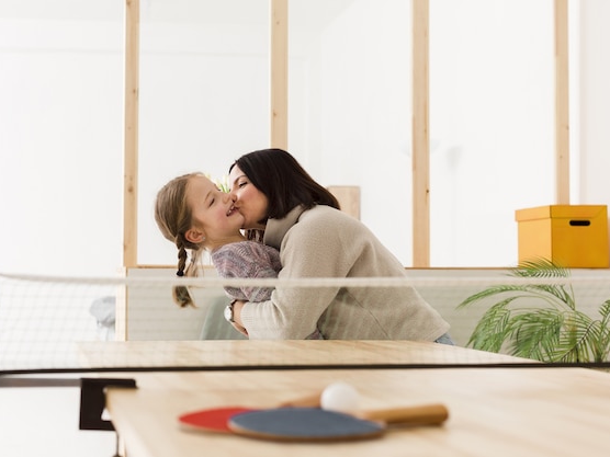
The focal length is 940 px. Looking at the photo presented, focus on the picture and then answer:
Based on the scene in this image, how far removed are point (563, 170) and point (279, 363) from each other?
425 centimetres

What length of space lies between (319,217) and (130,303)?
244 cm

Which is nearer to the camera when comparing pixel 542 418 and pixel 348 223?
pixel 542 418

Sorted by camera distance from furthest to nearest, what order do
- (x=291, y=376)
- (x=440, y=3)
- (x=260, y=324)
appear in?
(x=440, y=3), (x=260, y=324), (x=291, y=376)

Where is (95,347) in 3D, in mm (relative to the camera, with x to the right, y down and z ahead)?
(-504, 289, 2266)

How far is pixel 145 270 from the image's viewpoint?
4791mm

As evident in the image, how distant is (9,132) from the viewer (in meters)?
9.75

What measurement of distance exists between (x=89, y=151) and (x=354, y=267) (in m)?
7.57

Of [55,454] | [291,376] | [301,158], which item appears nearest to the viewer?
[291,376]

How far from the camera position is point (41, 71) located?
978cm

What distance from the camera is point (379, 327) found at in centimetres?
252

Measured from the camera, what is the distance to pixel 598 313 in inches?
203

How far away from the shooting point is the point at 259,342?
234 centimetres

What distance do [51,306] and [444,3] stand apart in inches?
156

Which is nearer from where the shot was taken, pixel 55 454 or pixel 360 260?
pixel 360 260

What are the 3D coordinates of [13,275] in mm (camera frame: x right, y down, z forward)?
(-476, 77, 1534)

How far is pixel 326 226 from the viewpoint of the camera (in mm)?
2506

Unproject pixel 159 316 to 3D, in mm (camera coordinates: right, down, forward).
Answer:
(-756, 456, 4885)

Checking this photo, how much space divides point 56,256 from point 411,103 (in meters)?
5.11

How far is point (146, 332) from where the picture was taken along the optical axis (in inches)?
187

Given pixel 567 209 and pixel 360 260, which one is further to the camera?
pixel 567 209

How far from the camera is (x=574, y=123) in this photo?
5844 mm

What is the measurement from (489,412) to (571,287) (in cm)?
410
